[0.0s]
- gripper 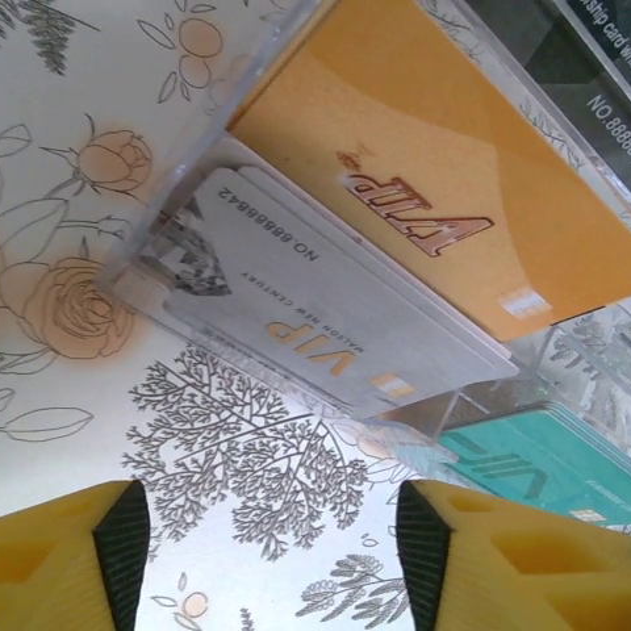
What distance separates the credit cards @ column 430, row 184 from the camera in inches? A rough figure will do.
4 inches

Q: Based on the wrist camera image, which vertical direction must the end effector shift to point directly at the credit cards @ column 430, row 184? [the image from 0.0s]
up

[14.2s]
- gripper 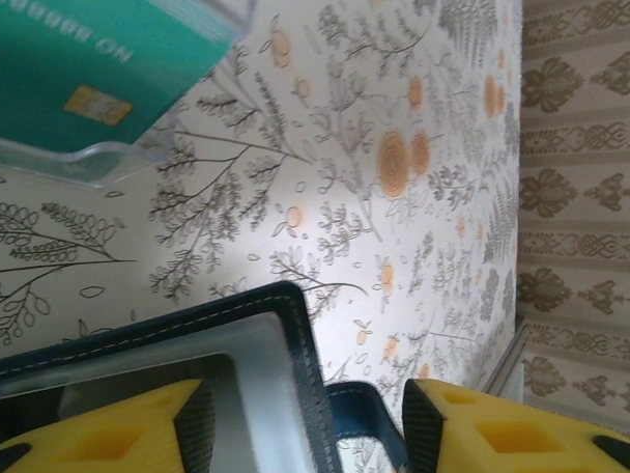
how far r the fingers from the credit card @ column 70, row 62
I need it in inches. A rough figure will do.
3 inches

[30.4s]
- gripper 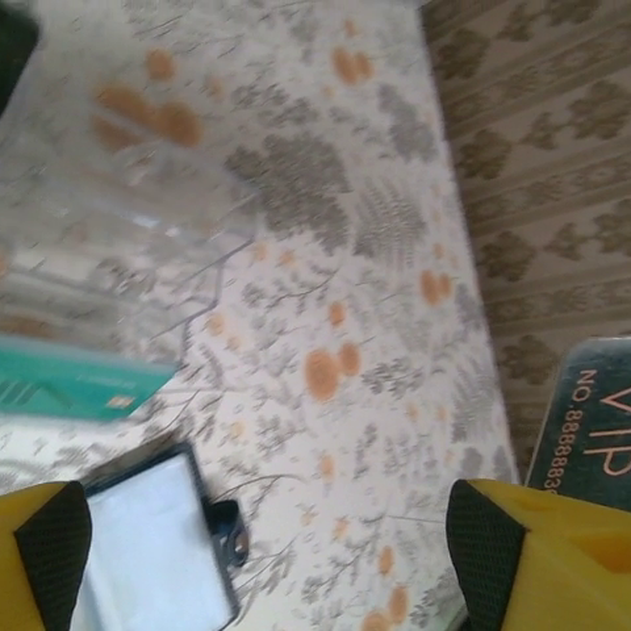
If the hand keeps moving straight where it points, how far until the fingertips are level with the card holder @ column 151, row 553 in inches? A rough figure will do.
4 inches

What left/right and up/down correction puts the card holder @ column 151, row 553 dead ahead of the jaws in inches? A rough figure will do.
left by 2 inches, down by 6 inches

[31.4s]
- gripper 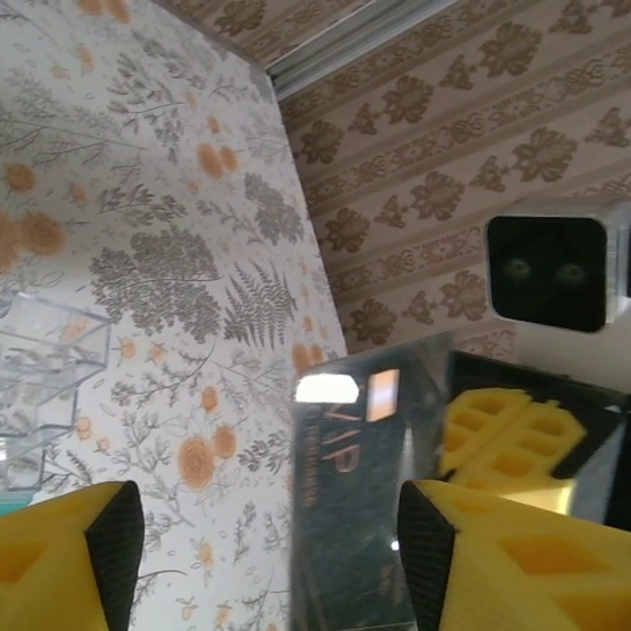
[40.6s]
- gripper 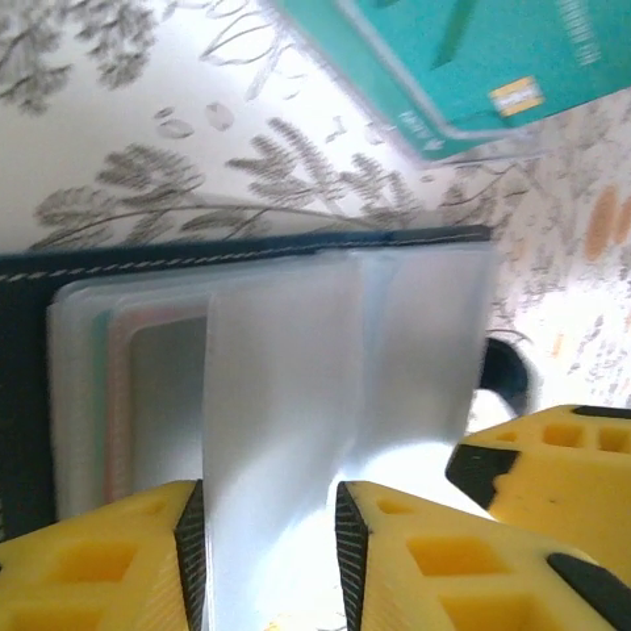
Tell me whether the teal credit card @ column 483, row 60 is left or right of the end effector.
right

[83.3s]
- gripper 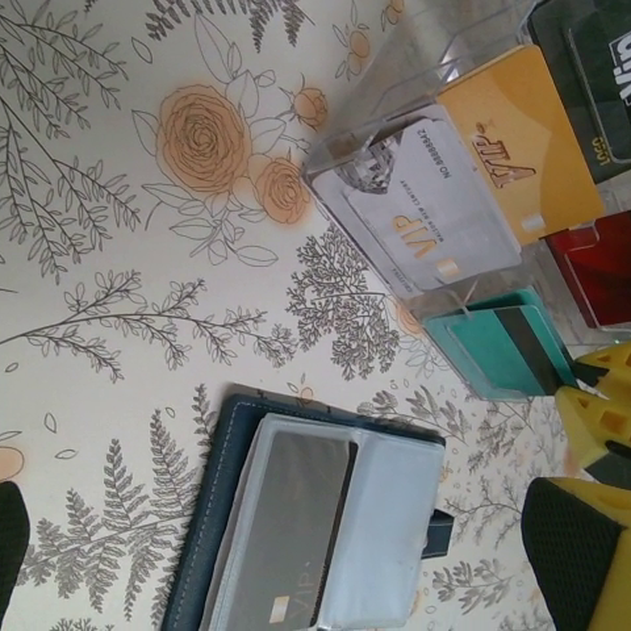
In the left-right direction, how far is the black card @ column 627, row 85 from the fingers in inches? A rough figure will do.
right by 6 inches

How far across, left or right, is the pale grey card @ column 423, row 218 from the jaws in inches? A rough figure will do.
right by 3 inches

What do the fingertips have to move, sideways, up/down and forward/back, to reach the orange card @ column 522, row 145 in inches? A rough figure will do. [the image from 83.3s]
right by 4 inches, up by 2 inches, forward by 5 inches

